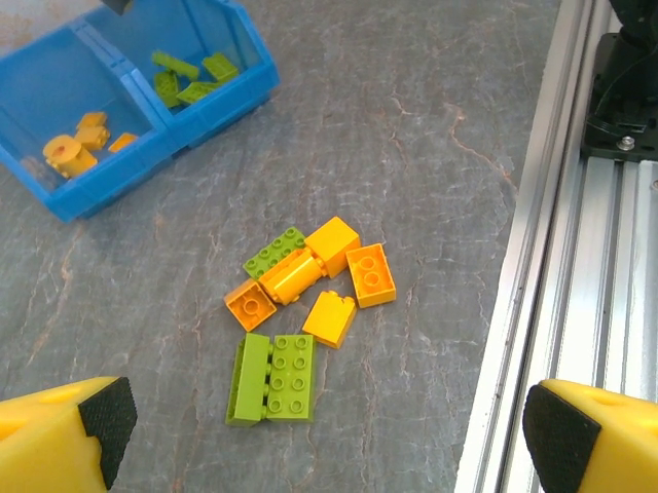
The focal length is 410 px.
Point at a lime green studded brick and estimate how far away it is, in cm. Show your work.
Pixel: (291, 240)
Opposite edges: (249, 274), (301, 233)
Size in pixels = sqrt((301 - 249)**2 + (274 - 233)**2) = 66 px
True size ~ 6.3 cm
Depth = focal length * true size / size in pixels = 410 * 6.3 / 66 = 39.1 cm
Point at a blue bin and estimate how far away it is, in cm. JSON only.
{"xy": [76, 82], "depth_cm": 56.5}
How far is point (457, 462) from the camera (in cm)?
27.3
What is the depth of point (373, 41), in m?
0.572
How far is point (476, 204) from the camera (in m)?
0.386
